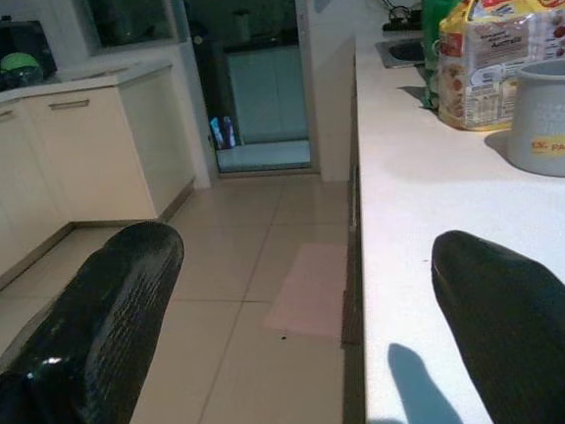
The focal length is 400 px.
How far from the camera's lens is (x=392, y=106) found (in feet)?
1.904

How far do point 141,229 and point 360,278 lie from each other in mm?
194

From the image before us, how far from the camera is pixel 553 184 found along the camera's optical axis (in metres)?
0.313

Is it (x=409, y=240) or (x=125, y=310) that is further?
(x=409, y=240)

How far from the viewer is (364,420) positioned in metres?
0.163

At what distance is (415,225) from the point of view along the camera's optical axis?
11.34 inches

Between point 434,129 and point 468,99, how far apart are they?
0.052 m

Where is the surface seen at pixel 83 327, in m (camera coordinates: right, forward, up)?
(-0.030, 0.060, -0.018)

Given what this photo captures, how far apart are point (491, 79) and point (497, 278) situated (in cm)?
40.6

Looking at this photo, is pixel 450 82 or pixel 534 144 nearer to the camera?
pixel 534 144

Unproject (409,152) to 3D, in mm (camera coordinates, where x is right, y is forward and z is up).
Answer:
(131, 413, 61)

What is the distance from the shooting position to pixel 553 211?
0.278 m

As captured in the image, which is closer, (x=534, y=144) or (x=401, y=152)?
(x=534, y=144)

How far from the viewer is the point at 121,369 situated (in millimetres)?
67

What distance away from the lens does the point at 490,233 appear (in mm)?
266

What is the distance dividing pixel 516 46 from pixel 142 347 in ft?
1.483

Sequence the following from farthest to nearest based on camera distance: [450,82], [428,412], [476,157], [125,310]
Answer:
[450,82] > [476,157] > [428,412] > [125,310]

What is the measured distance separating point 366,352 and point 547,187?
0.714ft

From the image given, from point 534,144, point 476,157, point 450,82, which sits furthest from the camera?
point 450,82

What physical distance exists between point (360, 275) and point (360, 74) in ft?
2.201

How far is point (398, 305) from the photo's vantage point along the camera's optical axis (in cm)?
21.8

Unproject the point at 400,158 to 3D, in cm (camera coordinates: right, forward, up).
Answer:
(11.9, 40.3, 5.4)

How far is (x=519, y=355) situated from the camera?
0.223 feet
